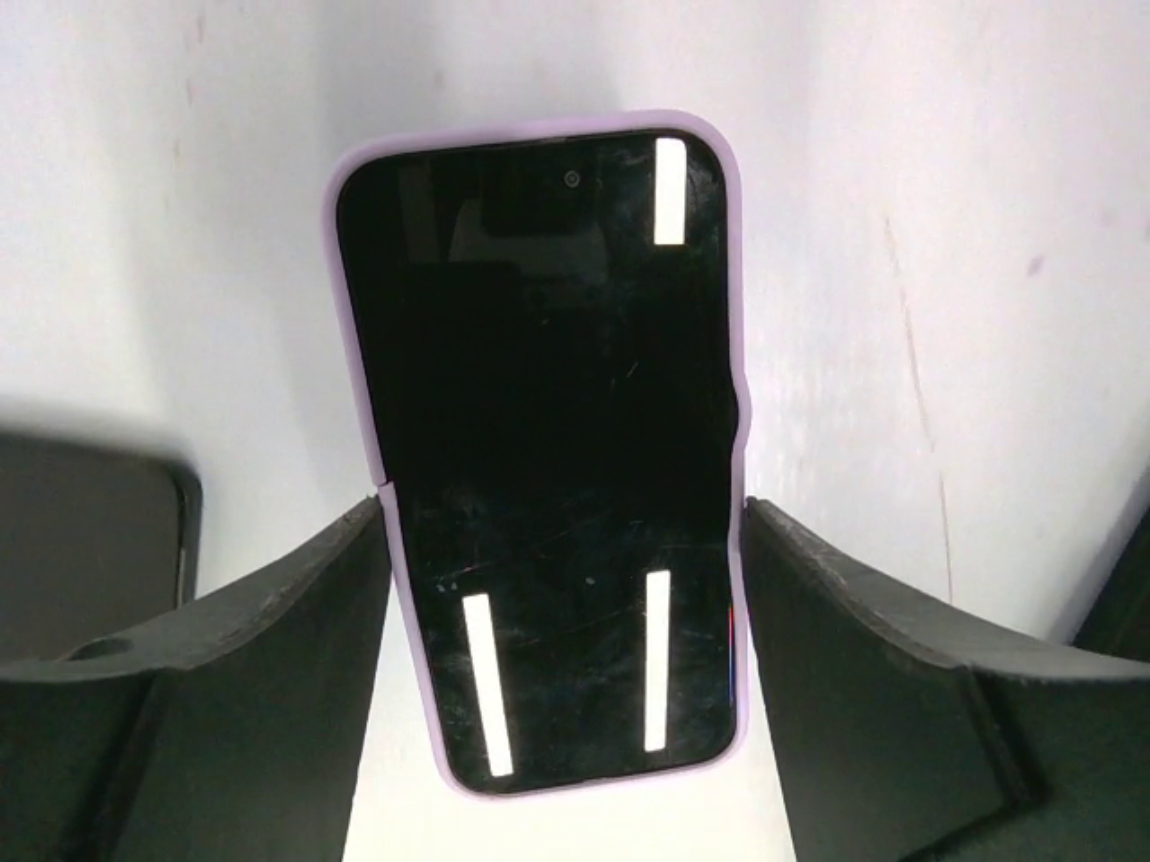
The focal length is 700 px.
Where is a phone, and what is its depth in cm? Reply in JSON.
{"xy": [536, 273], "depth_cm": 12.6}
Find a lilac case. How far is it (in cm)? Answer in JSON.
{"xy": [541, 130], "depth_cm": 12.0}
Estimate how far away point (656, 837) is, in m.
0.212
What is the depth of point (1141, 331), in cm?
18.3
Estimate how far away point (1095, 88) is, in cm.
17.3
